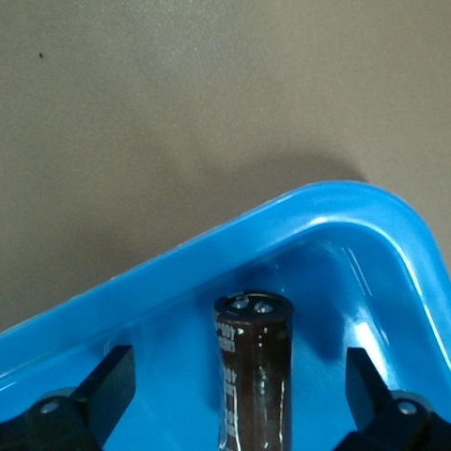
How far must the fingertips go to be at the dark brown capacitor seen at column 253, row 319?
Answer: 53 mm
